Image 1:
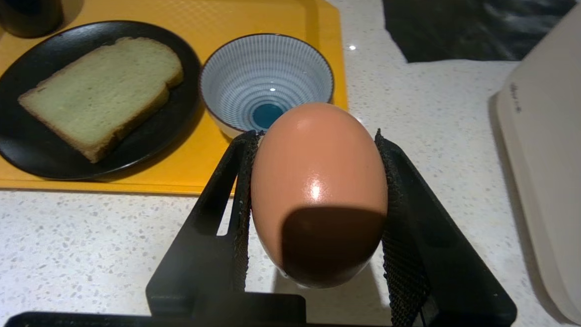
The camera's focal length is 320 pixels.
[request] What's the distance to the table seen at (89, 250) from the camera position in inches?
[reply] Roughly 10.1 in.
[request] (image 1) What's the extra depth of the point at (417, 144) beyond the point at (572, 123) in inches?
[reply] Roughly 3.7 in.
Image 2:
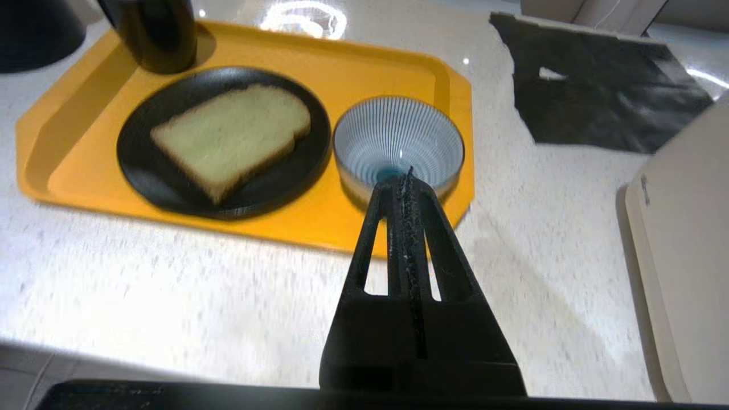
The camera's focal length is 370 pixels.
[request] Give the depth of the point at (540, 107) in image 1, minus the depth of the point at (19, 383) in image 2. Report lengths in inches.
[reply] -28.7 in.
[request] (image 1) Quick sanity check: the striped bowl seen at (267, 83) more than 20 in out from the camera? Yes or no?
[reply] No.
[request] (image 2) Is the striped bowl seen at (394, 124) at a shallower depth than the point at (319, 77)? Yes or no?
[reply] Yes.
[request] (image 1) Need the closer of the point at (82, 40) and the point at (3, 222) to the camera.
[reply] The point at (3, 222).
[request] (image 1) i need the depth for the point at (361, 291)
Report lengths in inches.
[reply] Roughly 9.9 in.
